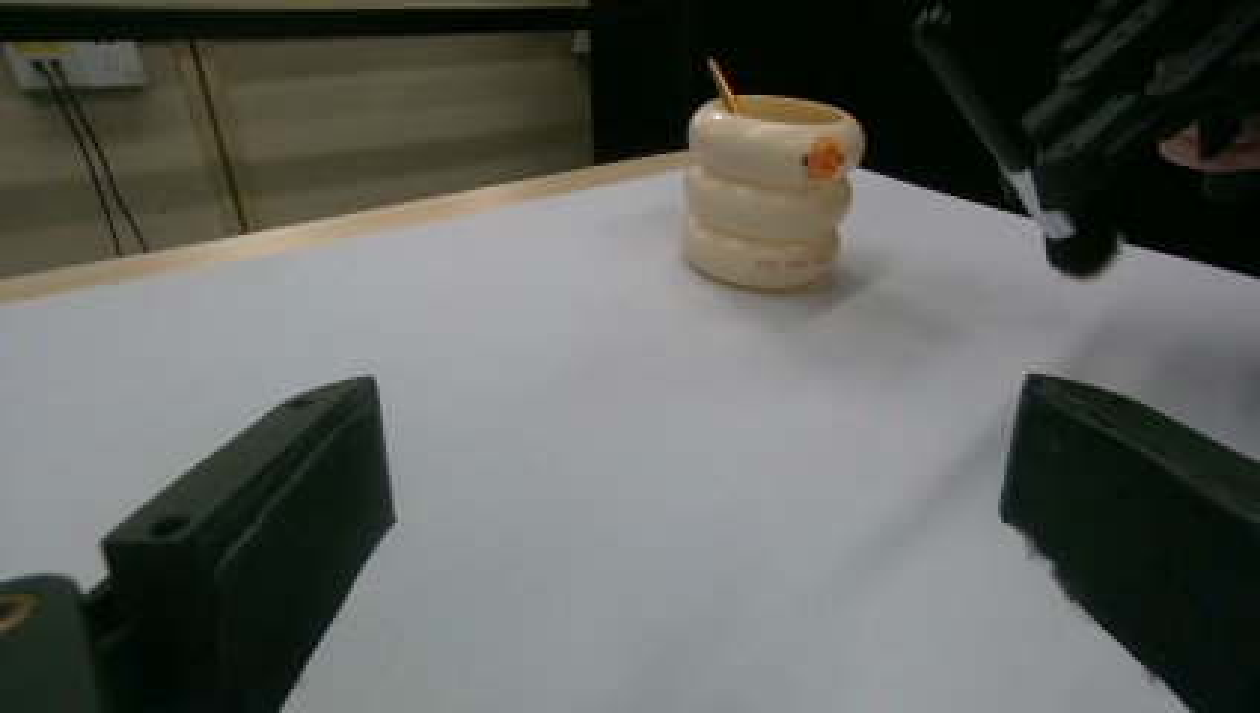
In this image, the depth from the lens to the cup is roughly 34.3 cm.
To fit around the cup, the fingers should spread 9.7 cm.
